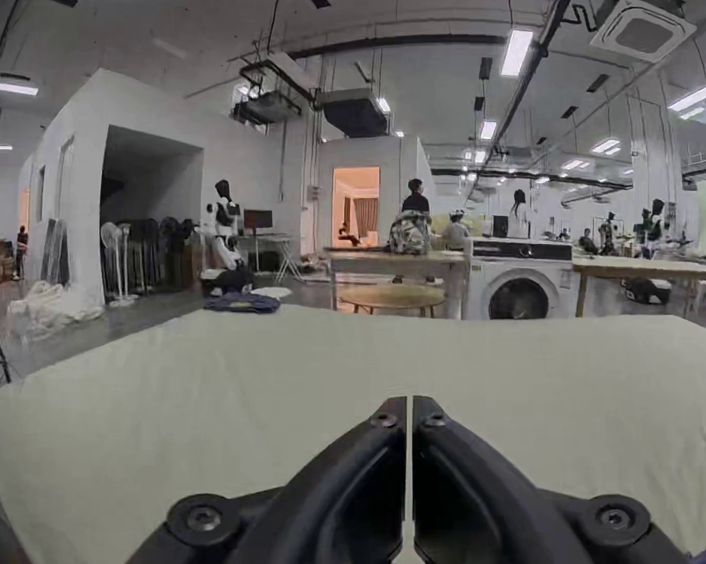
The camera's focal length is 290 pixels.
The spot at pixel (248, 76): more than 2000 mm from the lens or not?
Yes.
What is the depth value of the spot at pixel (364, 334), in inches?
Depth: 34.8 in.
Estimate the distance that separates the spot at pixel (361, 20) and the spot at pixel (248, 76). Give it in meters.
It comes to 2.221 m.
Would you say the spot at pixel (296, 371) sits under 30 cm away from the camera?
No.
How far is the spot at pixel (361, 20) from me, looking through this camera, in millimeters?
Depth: 3556 mm.
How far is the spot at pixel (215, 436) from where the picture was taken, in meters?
Estimated at 0.399 m.
